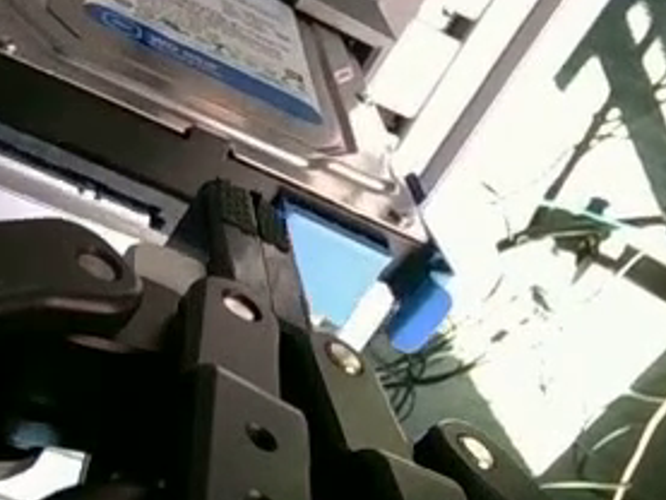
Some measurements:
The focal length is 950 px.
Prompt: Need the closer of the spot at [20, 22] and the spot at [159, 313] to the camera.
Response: The spot at [159, 313].

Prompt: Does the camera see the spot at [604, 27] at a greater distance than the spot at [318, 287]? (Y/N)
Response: Y.

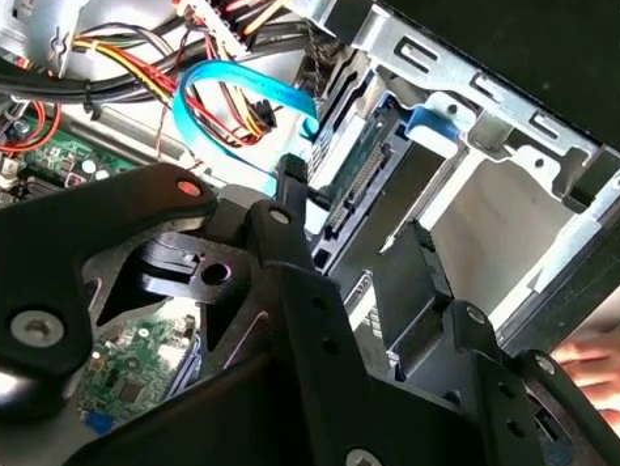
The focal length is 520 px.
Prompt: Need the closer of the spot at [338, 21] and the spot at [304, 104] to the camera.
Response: The spot at [338, 21].

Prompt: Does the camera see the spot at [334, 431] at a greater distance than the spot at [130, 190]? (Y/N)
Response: N.

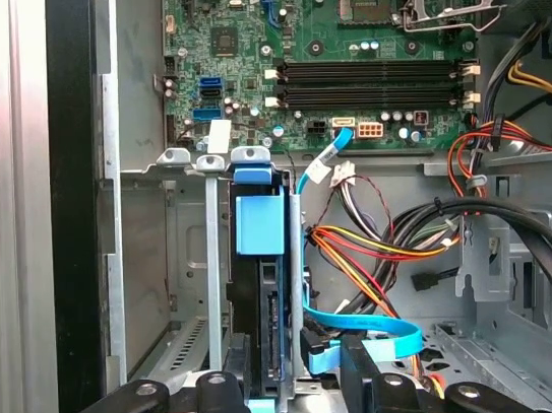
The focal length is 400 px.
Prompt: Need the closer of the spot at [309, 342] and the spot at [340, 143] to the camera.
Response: The spot at [309, 342].

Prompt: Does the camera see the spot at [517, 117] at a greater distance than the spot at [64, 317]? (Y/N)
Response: Y.

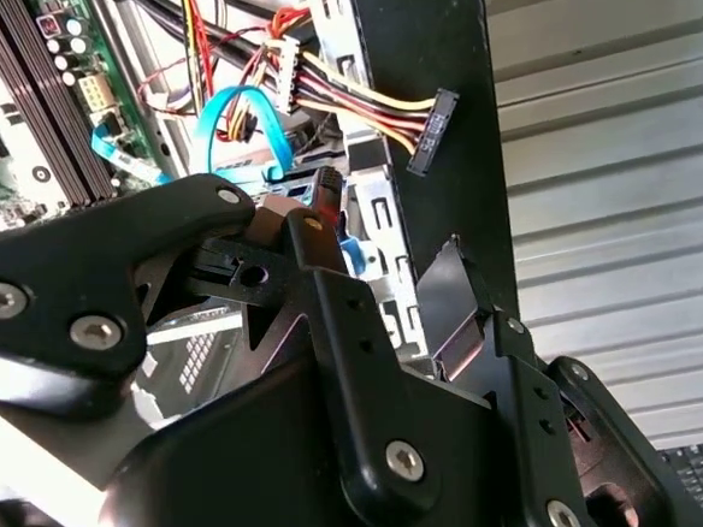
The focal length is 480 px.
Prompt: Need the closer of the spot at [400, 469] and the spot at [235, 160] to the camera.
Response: The spot at [400, 469].

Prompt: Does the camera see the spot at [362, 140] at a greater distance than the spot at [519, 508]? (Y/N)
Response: Y.

